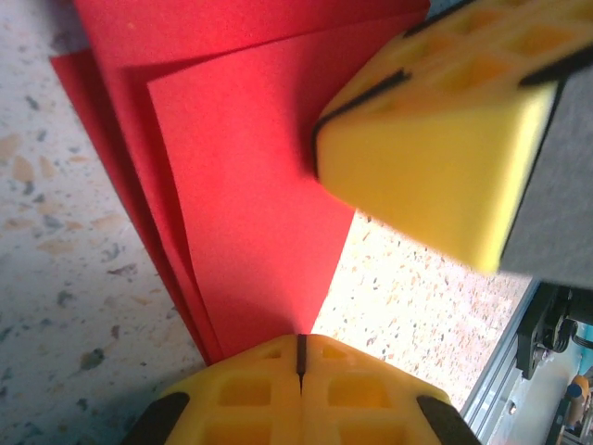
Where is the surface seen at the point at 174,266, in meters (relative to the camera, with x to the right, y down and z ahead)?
(-0.022, 0.008, 0.065)

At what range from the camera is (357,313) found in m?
0.11

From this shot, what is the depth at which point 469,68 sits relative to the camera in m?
0.07

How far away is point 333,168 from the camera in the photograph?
0.07 meters

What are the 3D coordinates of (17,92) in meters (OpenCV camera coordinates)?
(-0.036, -0.017, 0.046)

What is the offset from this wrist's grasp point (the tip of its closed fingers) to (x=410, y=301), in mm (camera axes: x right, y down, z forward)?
(42, -4, 45)

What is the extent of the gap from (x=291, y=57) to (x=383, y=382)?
6.5 cm

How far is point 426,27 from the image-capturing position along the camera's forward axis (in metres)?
0.09

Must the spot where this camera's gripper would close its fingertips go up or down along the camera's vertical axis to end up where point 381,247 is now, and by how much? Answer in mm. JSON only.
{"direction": "up", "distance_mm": 26}

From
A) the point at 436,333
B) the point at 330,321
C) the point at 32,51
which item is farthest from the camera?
the point at 436,333

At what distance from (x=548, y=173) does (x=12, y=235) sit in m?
0.08

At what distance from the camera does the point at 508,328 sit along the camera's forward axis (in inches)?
10.13

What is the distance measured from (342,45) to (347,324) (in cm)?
7.7

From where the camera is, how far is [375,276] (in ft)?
0.38

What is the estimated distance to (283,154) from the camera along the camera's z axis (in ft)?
0.25

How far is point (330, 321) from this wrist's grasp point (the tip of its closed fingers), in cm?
1.5

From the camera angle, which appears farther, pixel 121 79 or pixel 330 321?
pixel 330 321

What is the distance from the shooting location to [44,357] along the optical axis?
0.179ft

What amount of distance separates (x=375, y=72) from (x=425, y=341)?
0.12 meters

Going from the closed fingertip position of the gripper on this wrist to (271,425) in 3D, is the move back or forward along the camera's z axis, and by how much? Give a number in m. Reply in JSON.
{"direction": "back", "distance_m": 0.039}

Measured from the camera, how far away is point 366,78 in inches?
3.11

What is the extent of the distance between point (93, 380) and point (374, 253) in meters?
0.08

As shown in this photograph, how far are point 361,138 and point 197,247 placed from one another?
3.6 centimetres

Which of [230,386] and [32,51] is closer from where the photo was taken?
[32,51]

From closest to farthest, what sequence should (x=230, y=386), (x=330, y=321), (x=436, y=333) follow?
1. (x=230, y=386)
2. (x=330, y=321)
3. (x=436, y=333)

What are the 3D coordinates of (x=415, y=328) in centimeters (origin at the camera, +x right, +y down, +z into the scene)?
(4.9, 4.3, 14.6)

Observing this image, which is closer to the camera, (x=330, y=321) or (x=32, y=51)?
(x=32, y=51)
